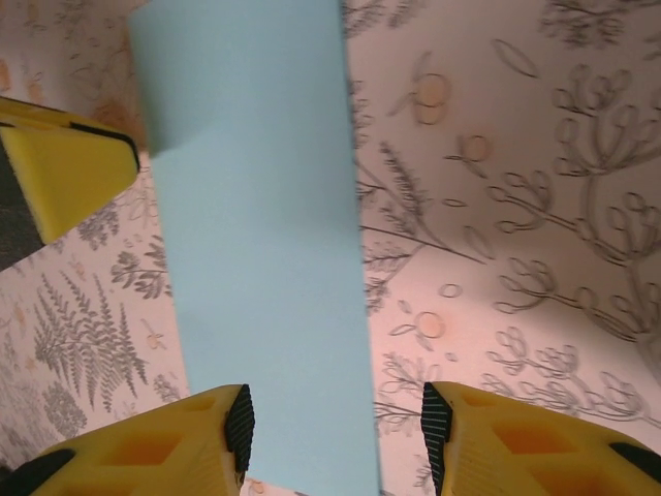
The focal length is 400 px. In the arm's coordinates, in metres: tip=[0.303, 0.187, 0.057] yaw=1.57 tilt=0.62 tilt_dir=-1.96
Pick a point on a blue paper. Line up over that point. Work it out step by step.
Blue paper: pixel (244, 90)
Going straight down, the gripper lands at: (414, 331)
Gap right in the image ≈ -0.067 m
Gap up in the image ≈ 0.080 m
Image right, in the arm's axes = (cos(yaw), sin(yaw)) = (cos(1.57), sin(1.57)) = (0.001, 1.000)
Image up, in the arm's axes = (-sin(yaw), cos(yaw)) = (-1.000, 0.001)
Move = gap right × image right + gap up × image up = -0.067 × (0.001, 1.000) + 0.080 × (-1.000, 0.001) = (-0.080, -0.067) m
New position = tip + move = (0.303, 0.187) + (-0.080, -0.067) = (0.223, 0.120) m
Length of the move = √((-0.080)² + (-0.067)²) = 0.104 m
Already lined up (within 0.02 m)? 0.104 ≥ 0.02, so no
